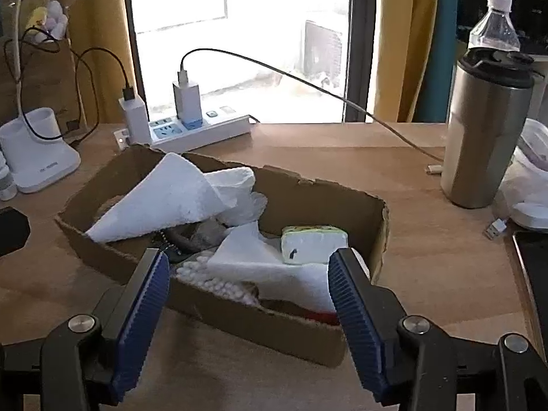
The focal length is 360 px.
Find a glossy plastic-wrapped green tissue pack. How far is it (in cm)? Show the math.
Location: (314, 244)
Edges: (280, 246), (348, 244)
Span in pixels = sqrt((348 - 280)**2 + (246 - 244)**2) = 68 px
Actual span ~ 4.8 cm
Distance = focal length * actual span / span in pixels = 360 * 4.8 / 68 = 25.4 cm
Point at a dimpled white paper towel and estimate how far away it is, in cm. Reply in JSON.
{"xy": [167, 203], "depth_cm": 27.1}
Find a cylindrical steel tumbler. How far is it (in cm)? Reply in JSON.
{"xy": [482, 136], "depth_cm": 29.9}
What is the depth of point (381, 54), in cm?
93.7
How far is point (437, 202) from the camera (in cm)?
36.3
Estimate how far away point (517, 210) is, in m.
0.299
